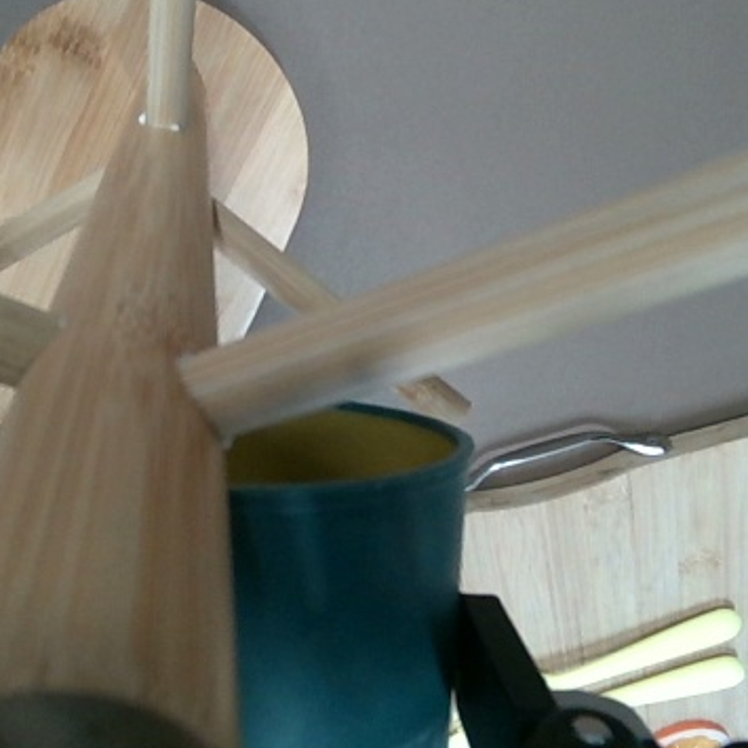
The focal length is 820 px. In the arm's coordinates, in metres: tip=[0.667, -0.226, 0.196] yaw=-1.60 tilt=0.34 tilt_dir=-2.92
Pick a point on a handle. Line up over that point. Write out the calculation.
Handle: at (711, 628)
Where the gripper would land: (202, 289)
Gap right in the picture ≈ 0.255 m
Gap up in the picture ≈ -0.195 m
Picture right, in the arm's axes = (cos(yaw), sin(yaw)) = (cos(-1.60), sin(-1.60)) = (-0.029, -1.000)
Picture up, in the arm's axes = (-sin(yaw), cos(yaw)) = (1.000, -0.029)
Move = gap right × picture right + gap up × picture up = 0.255 × (-0.029, -1.000) + (-0.195) × (1.000, -0.029) = (-0.202, -0.249) m
Target = tip + move = (0.667, -0.226) + (-0.202, -0.249) = (0.465, -0.475) m
Length of the move = √((-0.202)² + (-0.249)²) = 0.321 m
Lined up to begin with (within 0.02 m)? 0.321 ≥ 0.02, so no
